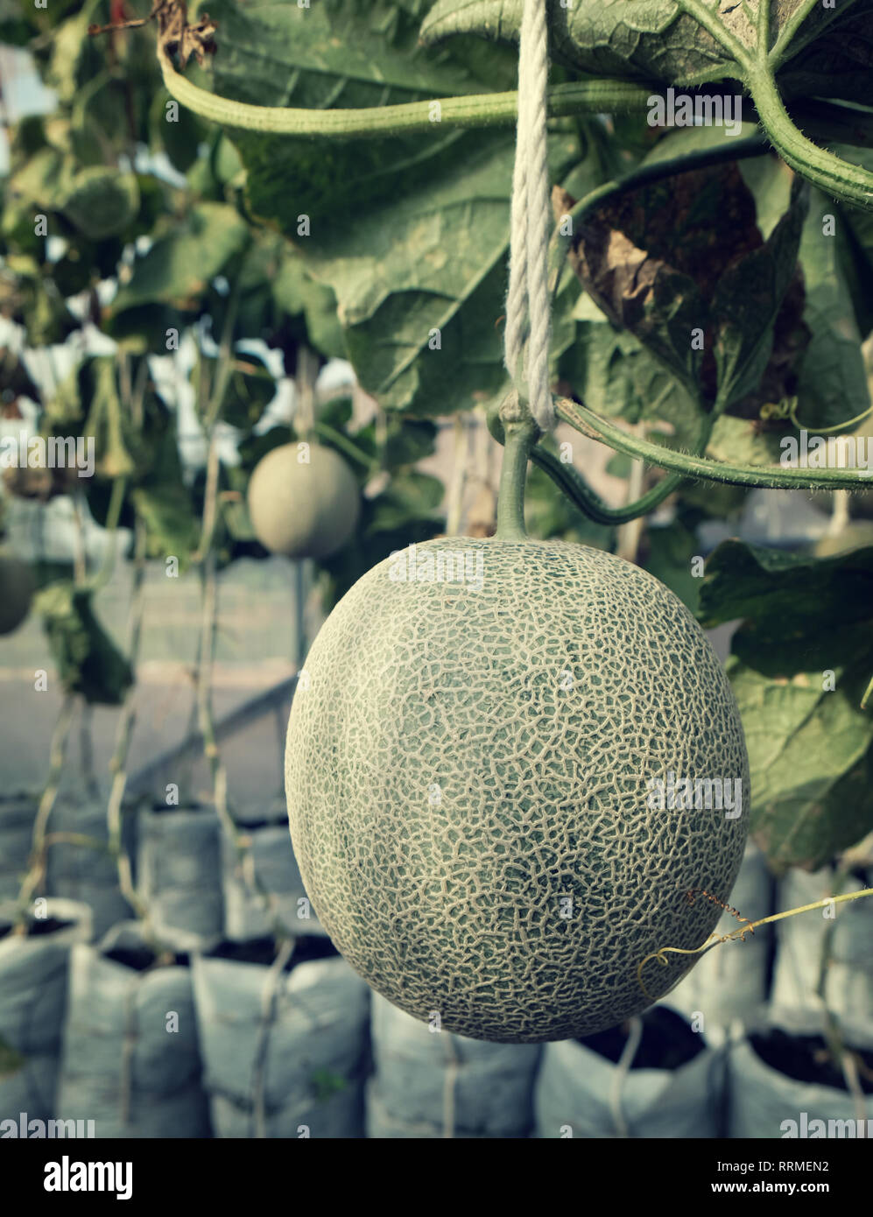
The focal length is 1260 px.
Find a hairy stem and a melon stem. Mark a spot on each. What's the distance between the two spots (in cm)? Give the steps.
Hairy stem: pixel (399, 112), depth ≈ 41.6 cm
Melon stem: pixel (514, 476), depth ≈ 38.9 cm
Gap in the image plane ≈ 12.9 cm
Depth gap = 41.6 - 38.9 = 2.7 cm
Total distance = sqrt(gap in the image plane^2 + depth gap^2) = sqrt(12.9^2 + 2.7^2) = 13.2 cm
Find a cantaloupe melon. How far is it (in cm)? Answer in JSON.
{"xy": [513, 786], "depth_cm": 35.9}
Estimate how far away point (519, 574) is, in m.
0.378
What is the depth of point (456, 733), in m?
0.361
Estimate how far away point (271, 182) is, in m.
0.467
